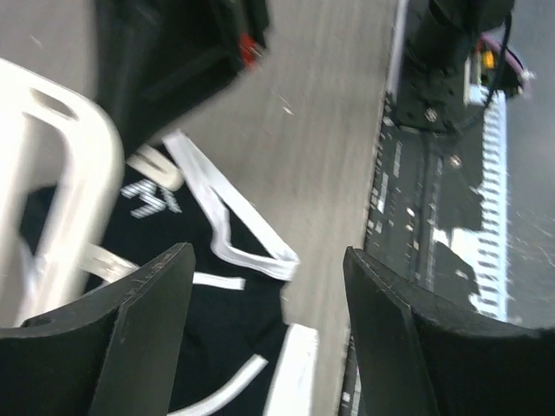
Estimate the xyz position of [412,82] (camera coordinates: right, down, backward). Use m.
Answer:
(0.144, -0.134, -0.402)

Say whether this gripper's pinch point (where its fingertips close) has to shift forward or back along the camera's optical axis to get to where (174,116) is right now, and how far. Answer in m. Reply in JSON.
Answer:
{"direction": "forward", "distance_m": 0.048}

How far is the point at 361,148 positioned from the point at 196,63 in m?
0.23

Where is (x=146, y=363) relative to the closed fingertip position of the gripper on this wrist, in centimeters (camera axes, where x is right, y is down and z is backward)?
(-2.9, 2.1, 5.5)

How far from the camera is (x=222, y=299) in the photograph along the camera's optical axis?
314mm

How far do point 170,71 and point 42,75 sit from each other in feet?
1.02

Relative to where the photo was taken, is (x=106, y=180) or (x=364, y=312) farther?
(x=106, y=180)

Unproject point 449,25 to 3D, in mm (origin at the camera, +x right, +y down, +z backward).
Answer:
(163, -172, -354)

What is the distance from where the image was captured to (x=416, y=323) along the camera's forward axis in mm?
75

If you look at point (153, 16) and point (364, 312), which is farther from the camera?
point (153, 16)

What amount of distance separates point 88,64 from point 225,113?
16.5 cm

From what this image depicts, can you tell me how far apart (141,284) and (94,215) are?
3.19 inches

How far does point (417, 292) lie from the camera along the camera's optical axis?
0.312 ft

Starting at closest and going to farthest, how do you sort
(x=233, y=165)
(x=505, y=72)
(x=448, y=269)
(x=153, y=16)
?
(x=153, y=16), (x=448, y=269), (x=233, y=165), (x=505, y=72)

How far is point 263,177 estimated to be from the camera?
0.36 m

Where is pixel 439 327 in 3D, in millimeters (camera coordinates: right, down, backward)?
(29, 22, -68)

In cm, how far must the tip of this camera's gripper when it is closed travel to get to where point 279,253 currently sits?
18.4

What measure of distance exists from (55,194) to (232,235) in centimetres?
17.1

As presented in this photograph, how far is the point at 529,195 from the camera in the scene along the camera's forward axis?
365 mm

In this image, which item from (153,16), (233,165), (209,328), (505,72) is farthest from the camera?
(505,72)

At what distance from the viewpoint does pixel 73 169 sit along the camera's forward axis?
16.4cm

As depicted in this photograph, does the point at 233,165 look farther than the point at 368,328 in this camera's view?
Yes

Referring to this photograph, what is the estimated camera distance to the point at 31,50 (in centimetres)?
40.9

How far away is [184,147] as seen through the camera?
0.36 metres

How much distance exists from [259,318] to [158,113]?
190mm

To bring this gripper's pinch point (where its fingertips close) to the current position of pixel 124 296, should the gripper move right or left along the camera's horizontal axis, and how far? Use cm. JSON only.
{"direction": "left", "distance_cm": 3.2}

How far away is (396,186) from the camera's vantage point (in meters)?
0.36
